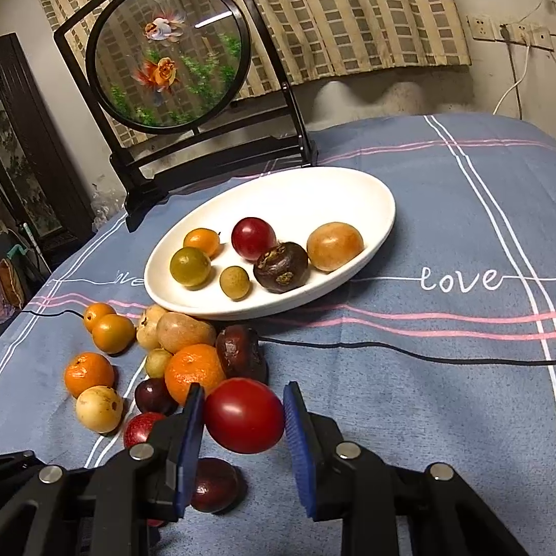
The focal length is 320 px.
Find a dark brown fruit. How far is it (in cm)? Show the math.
Pixel: (280, 270)
Endpoints: (258, 280), (307, 256)
Apparent size = sqrt((307 - 258)**2 + (280 - 256)**2) = 55 px
Physical size ~ 4.3 cm
Depth = focal length * physical size / apparent size = 320 * 4.3 / 55 = 25.0 cm
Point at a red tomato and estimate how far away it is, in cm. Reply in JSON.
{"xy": [243, 412], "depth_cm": 10.4}
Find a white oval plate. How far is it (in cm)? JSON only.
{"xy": [297, 200], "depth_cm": 35.5}
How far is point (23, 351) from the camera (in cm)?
37.5
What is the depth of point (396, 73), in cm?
71.6
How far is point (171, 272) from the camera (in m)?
0.298
